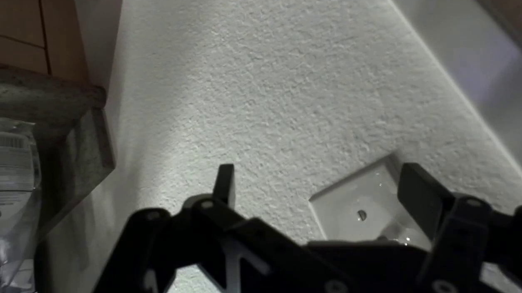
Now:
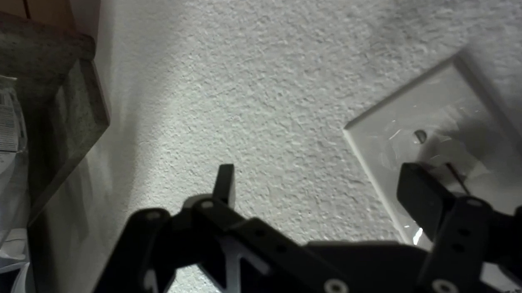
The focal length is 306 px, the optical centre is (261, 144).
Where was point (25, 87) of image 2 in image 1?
[41, 130]
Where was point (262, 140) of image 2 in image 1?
[246, 200]
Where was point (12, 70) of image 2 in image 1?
[31, 117]
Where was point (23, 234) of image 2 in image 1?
[30, 264]
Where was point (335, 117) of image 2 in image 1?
[303, 190]
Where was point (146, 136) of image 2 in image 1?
[148, 183]
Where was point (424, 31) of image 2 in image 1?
[367, 134]
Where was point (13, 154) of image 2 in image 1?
[29, 193]
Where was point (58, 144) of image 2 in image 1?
[66, 181]
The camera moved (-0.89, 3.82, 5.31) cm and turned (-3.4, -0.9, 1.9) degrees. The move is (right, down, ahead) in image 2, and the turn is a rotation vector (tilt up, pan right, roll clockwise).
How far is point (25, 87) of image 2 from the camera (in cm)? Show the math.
Match in image 1: (41, 130)
Lens distortion: small
Corrected for the turn = (41, 130) rotated by (3.4, 0.9, -1.9) degrees = (47, 119)
Disparity in y = 119 − 87 = 32 px
Pixels from centre = 119 − 144 = -25 px
Depth = (focal length × move down − pixels from centre × move ahead) / disparity = (306 × 3.82 − (-25) × 5.31) / 32 = (1168.92 − (-132.75)) / 32 = 1301.67 / 32 = 40.7 cm
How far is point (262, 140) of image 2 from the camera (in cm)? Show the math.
Match in image 1: (246, 200)
Lens distortion: small
Corrected for the turn = (246, 200) rotated by (3.4, 0.9, -1.9) degrees = (252, 182)
Disparity in y = 182 − 140 = 42 px
Pixels from centre = 182 − 144 = 38 px
Depth = (focal length × move down − pixels from centre × move ahead) / disparity = (306 × 3.82 − 38 × 5.31) / 42 = (1168.92 − 201.78) / 42 = 967.14 / 42 = 23.0 cm
